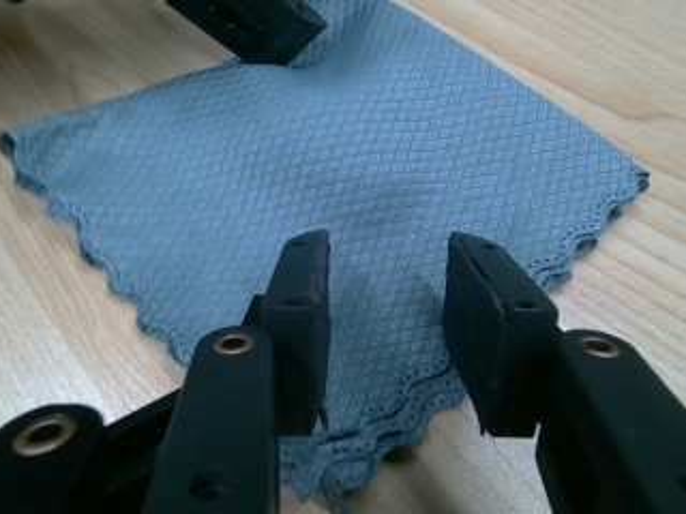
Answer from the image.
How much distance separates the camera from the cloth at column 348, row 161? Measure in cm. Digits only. 11.3
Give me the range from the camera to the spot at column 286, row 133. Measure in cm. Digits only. 11.8
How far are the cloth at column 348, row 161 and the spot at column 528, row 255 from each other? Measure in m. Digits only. 0.048
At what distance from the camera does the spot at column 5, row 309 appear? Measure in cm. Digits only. 11.5
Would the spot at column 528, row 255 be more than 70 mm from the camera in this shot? Yes
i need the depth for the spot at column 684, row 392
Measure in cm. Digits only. 10.2
